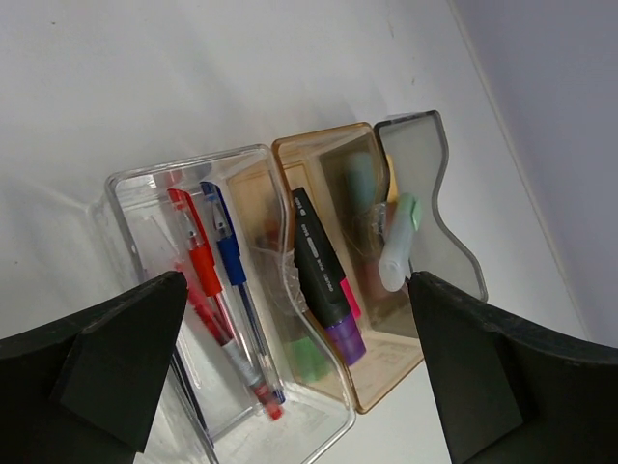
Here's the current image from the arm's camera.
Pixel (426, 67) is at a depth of 15.8 inches.
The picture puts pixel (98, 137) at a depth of 7.8 inches.
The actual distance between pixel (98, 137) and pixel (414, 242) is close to 9.9 inches.
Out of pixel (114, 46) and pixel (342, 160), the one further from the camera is pixel (342, 160).
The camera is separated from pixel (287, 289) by 8.5 inches.
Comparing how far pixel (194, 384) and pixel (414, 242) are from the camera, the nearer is pixel (194, 384).
